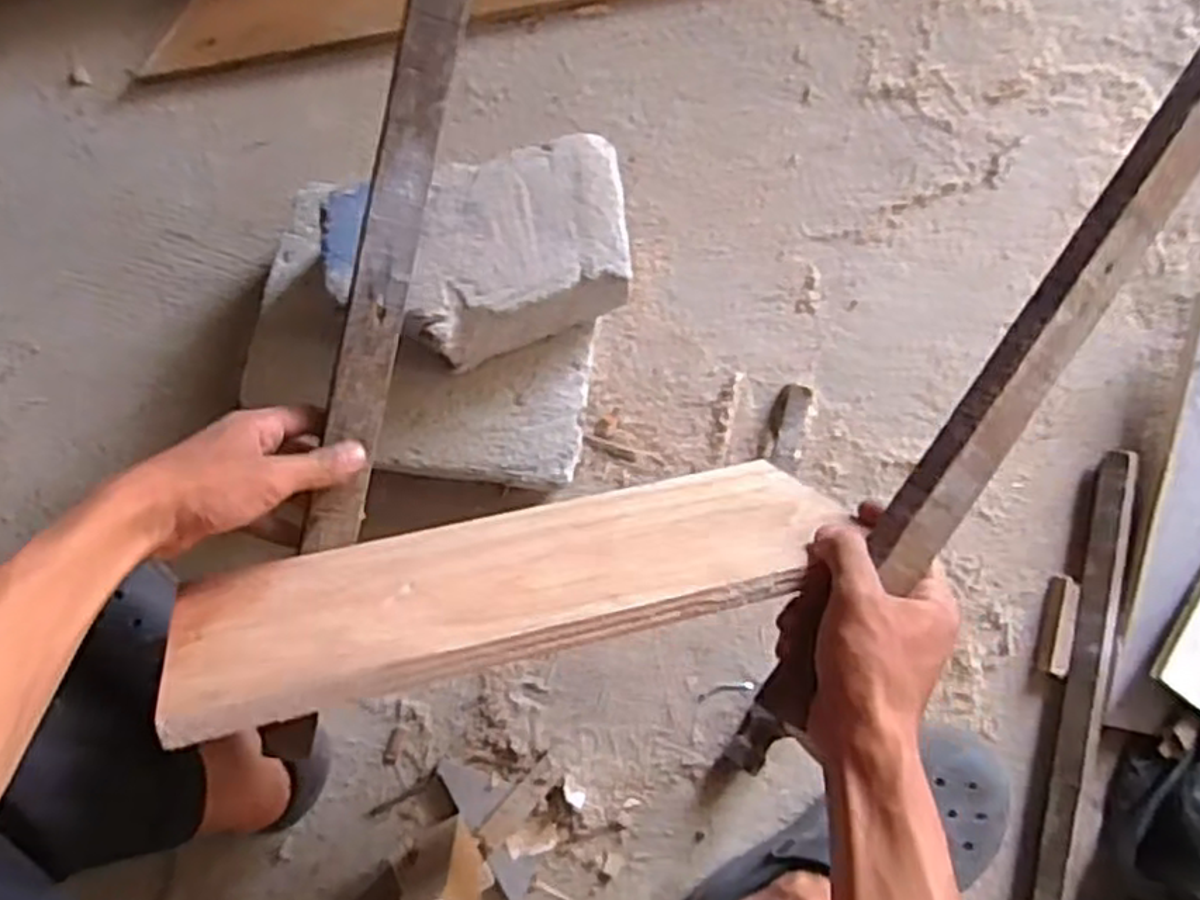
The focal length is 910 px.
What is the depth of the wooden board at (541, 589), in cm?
51.3
